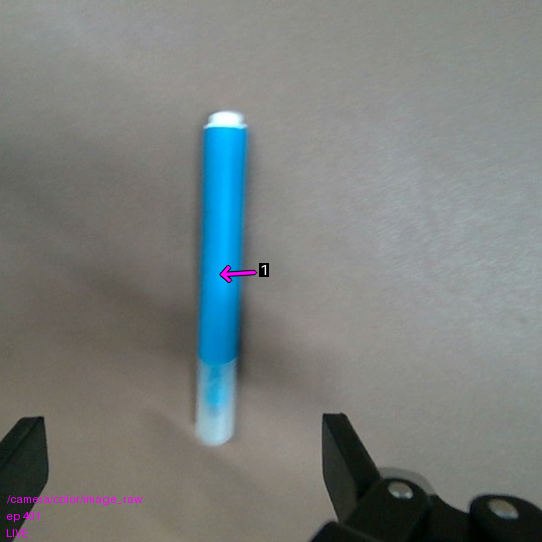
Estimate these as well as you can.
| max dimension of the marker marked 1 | 0.13 m |
